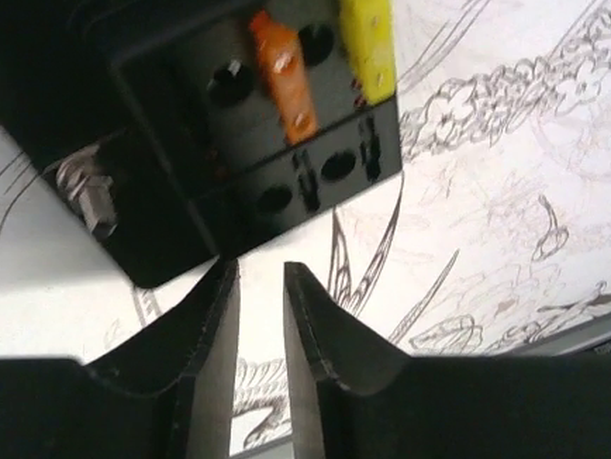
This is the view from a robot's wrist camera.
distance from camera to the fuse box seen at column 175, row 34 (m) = 0.080
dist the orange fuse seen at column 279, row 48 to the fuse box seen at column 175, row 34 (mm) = 15
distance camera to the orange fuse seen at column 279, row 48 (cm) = 7.9
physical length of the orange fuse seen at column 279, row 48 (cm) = 2.1
